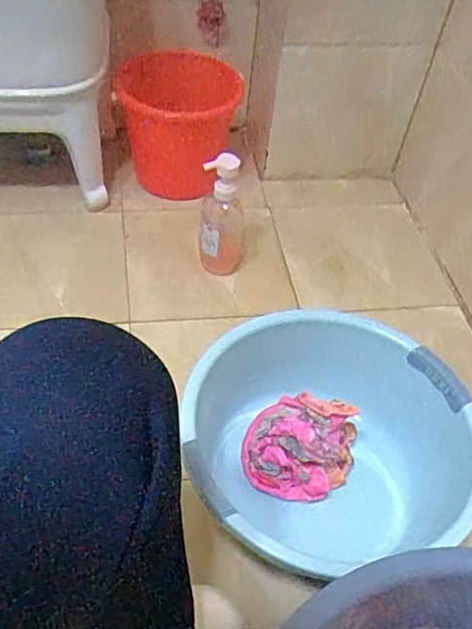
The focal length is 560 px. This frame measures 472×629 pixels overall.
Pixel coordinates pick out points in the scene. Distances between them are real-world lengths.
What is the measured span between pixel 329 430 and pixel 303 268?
1.521ft

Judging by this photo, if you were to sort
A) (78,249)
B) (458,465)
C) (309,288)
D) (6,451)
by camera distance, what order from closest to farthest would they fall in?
(6,451) < (458,465) < (78,249) < (309,288)

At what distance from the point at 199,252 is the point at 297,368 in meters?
0.300

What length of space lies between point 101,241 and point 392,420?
0.619 m

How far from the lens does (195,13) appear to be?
1.170 metres

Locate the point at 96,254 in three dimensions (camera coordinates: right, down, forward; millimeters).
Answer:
(-254, -106, 1032)

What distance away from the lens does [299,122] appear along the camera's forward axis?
120.1 centimetres

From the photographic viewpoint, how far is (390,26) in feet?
3.699

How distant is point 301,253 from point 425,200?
13.51 inches

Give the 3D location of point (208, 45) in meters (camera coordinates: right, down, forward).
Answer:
(-0.060, -0.562, 1.256)

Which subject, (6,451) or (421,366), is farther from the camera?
(421,366)

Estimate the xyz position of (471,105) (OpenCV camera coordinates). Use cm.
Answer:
(45.2, -39.7, 115.5)

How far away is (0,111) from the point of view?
3.094ft

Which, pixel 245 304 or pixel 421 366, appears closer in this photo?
pixel 421 366

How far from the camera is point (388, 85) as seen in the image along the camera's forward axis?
1.202m

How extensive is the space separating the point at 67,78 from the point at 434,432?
2.626ft

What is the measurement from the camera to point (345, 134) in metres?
1.251

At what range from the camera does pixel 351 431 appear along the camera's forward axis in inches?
31.27

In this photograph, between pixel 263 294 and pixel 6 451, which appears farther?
pixel 263 294

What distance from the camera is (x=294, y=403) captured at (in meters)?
0.739

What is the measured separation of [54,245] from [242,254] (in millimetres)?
346

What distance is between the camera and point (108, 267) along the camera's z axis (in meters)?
1.038

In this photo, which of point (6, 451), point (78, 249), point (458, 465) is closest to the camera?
point (6, 451)
